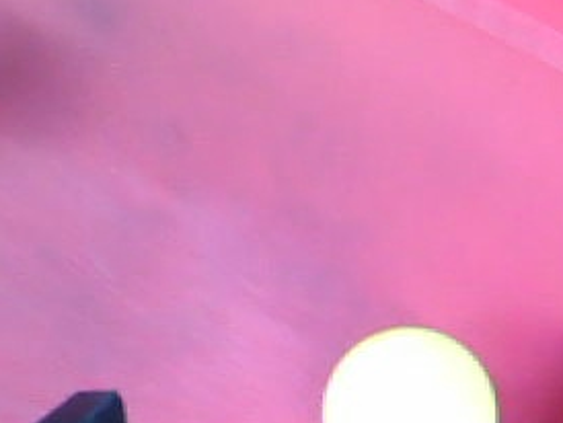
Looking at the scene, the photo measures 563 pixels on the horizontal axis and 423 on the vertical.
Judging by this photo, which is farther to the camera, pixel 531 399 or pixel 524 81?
pixel 524 81

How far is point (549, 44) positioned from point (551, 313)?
3.61 inches

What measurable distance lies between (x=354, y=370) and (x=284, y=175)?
0.111 m

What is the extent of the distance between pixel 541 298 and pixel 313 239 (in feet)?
0.247

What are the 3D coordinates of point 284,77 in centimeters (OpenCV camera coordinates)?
(0.1, -4.6, 35.1)

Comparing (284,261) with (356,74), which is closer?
(284,261)

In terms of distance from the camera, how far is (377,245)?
326mm

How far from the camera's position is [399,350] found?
23.9cm

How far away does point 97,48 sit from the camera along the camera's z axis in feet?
1.192

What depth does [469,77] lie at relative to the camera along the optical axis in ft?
1.125

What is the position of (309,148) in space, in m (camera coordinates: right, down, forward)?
(0.009, -0.021, 0.340)

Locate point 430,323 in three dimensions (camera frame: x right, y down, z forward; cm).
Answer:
(4.6, 3.5, 31.5)

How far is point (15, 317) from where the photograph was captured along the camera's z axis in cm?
33.1

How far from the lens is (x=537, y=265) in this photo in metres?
0.317

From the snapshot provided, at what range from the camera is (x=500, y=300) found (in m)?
0.315

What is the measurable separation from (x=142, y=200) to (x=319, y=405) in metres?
0.089

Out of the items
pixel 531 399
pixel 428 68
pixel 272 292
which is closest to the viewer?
pixel 531 399

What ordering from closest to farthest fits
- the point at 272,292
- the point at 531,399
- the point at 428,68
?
the point at 531,399, the point at 272,292, the point at 428,68

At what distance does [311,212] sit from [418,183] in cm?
3.6

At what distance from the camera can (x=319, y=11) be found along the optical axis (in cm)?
35.8

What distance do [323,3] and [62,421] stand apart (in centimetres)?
26.9

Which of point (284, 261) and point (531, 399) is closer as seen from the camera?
point (531, 399)

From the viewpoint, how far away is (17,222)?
342 millimetres
